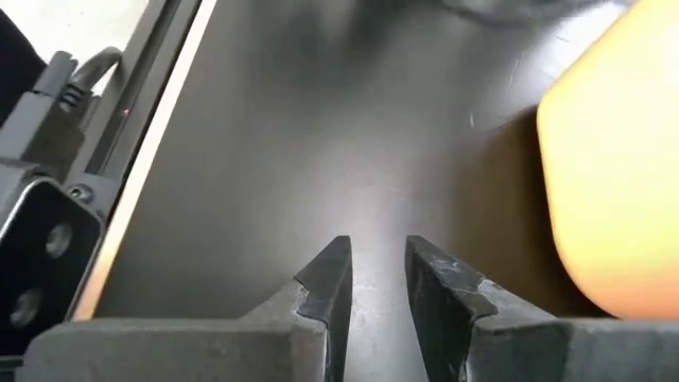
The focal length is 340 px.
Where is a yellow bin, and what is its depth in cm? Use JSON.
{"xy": [615, 180], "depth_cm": 16.0}
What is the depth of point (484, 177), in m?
0.202
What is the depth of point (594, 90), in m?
0.180
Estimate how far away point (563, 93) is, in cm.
20.2
